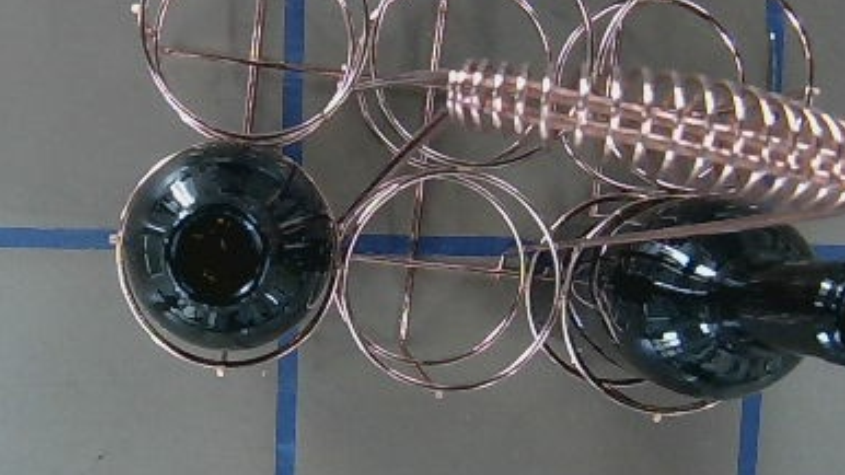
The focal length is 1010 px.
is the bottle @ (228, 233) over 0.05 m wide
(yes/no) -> yes
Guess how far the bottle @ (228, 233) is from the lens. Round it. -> Roughly 0.25 m.
